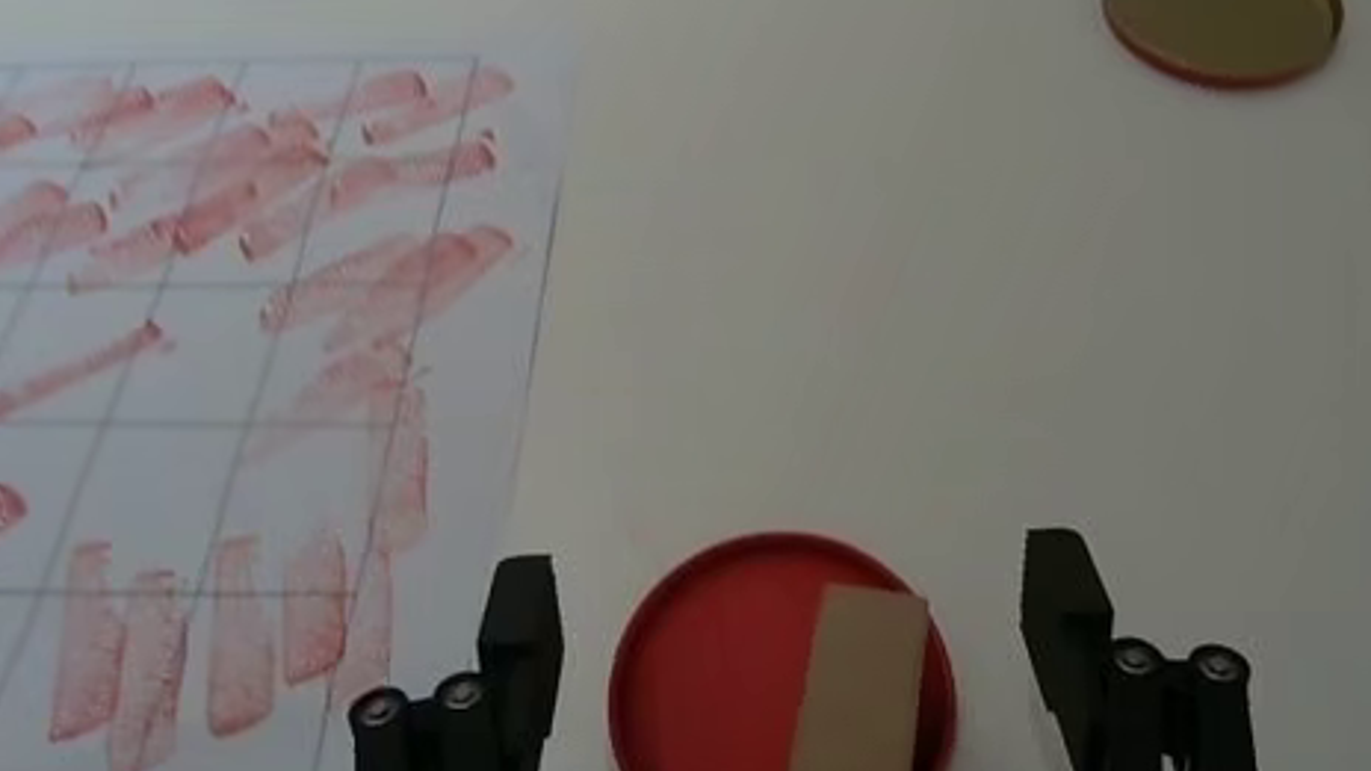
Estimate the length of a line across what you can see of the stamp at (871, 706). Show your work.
Actual span ≈ 1.8 cm
Endpoints: (806, 699), (917, 712)
Apparent span = √((917 - 806)² + (712 - 699)²) = 112 px
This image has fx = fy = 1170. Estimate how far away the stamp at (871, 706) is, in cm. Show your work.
Depth = focal length · actual span / apparent span = 1170 · 1.8 / 112 = 18.8 cm
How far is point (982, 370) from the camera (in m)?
0.268
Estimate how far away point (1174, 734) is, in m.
0.144
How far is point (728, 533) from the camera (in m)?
0.245
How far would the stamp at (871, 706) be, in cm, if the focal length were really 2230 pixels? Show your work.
Depth = focal length · actual span / apparent span = 2230 · 1.8 / 112 = 35.8 cm
